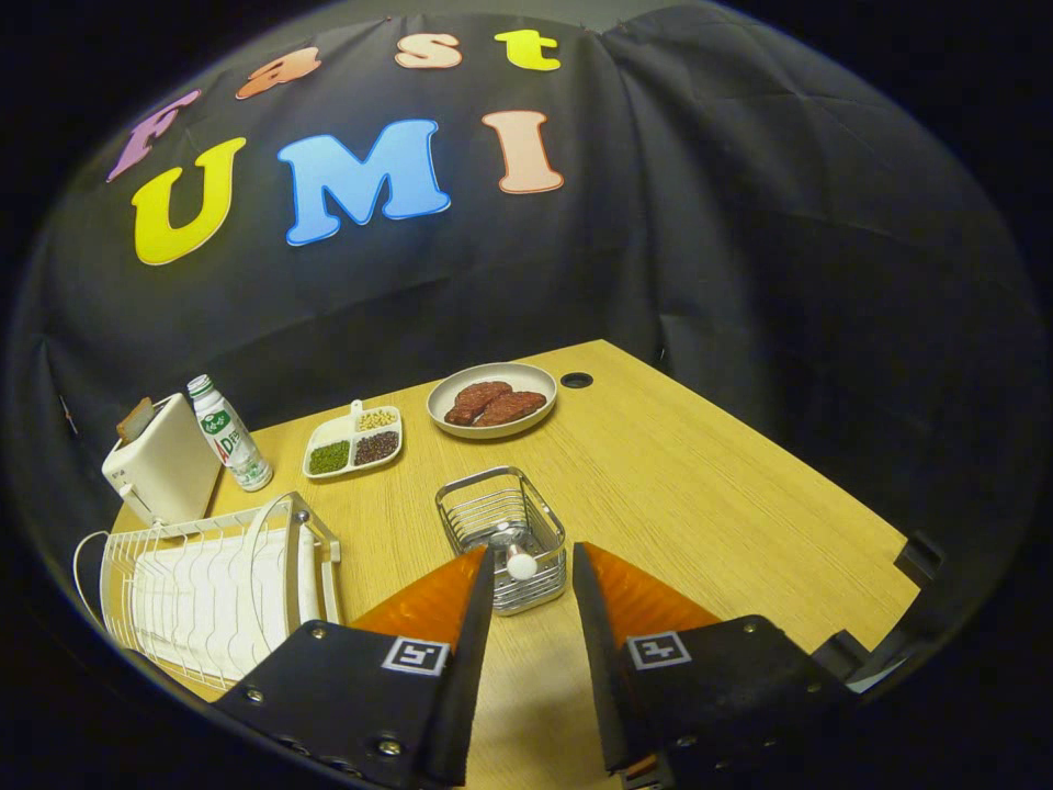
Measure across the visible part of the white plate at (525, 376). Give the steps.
True span: about 19.2 cm
Edges: (427, 404), (555, 397)
Span in pixels = sqrt((555 - 427)^2 + (404 - 397)^2) = 128 px
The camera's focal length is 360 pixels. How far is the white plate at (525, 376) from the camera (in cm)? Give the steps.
Depth = focal length * true span / span in pixels = 360 * 19.2 / 128 = 54.0 cm
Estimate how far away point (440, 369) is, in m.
0.787
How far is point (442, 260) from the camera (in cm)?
68.7
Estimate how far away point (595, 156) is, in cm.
68.8
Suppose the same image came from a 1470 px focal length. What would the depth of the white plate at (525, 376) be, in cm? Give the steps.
Depth = focal length * true span / span in pixels = 1470 * 19.2 / 128 = 220.5 cm
